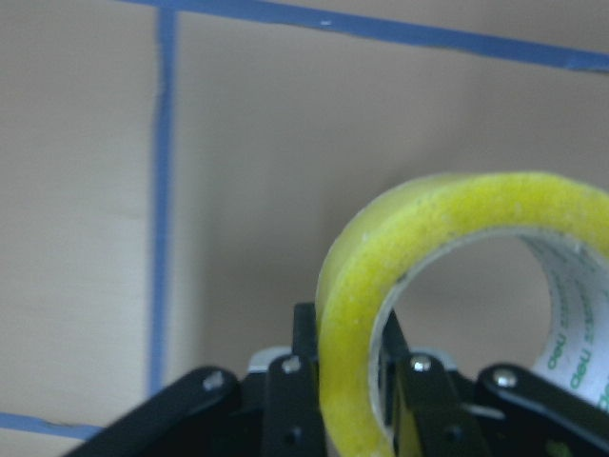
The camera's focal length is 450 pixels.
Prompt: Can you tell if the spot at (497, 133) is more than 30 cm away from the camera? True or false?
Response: false

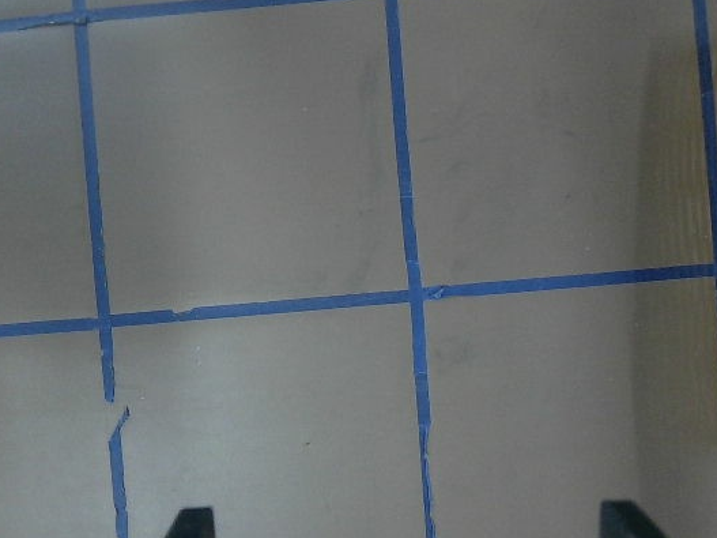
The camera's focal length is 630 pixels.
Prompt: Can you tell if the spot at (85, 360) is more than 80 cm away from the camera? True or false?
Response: false

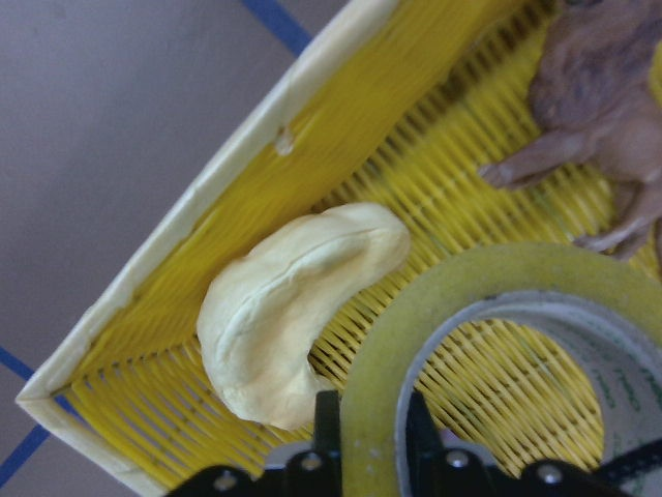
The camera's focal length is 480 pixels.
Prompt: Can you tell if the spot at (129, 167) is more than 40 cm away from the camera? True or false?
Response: false

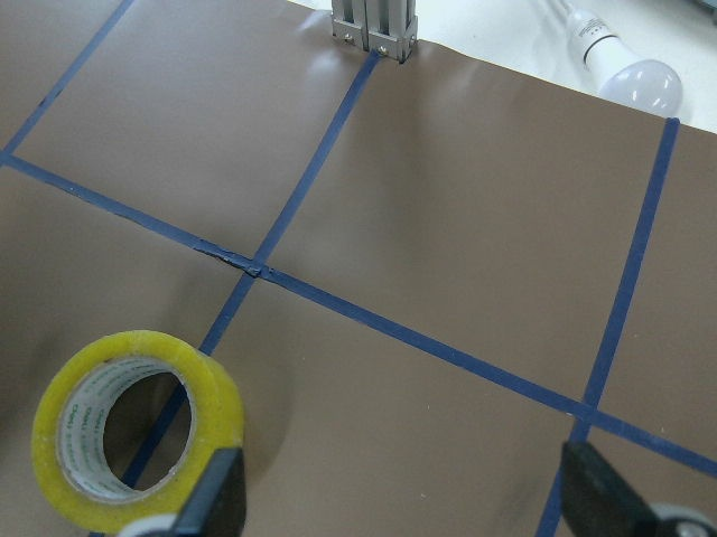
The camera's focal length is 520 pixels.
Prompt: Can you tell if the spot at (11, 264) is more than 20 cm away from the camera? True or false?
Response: true

